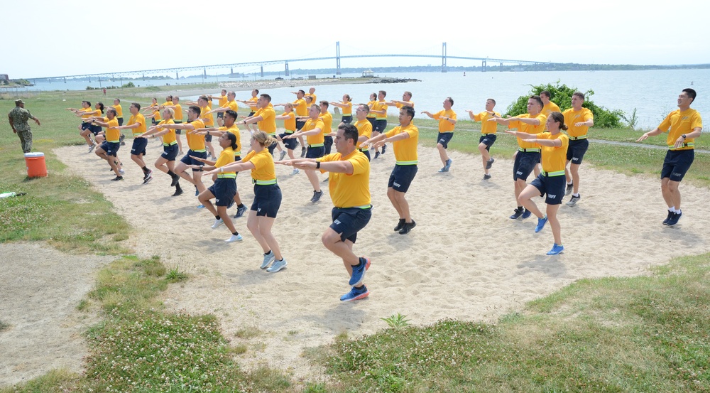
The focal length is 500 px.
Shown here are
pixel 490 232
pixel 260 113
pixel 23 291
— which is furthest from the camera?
pixel 260 113

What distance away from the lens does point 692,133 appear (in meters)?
8.02

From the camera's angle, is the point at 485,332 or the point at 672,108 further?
the point at 672,108

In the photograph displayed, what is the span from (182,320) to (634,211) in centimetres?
835

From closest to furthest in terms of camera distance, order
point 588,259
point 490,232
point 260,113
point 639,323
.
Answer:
point 639,323 → point 588,259 → point 490,232 → point 260,113

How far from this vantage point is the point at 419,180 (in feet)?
42.8

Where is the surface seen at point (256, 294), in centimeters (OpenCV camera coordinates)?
(-127, 127, 648)

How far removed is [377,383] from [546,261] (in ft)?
13.6

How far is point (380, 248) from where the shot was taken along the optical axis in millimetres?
8383

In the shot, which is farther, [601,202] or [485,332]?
[601,202]

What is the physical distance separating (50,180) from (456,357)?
39.5ft

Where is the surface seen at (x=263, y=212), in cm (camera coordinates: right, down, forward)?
(-132, 24, 723)

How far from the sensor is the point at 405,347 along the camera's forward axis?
4.79 m

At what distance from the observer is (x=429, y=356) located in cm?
461

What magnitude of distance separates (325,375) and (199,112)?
8608 mm

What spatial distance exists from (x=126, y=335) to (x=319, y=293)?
239 cm

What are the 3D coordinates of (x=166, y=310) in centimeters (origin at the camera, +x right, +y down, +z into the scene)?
(-218, 131, 577)

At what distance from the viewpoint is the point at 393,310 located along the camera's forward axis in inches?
233

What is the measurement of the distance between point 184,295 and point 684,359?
17.5ft

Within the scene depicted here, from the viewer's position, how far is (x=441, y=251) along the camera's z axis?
8.02 meters

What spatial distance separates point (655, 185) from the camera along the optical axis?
11.0 m

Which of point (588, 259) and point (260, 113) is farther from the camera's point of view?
point (260, 113)

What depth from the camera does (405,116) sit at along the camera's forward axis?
328 inches
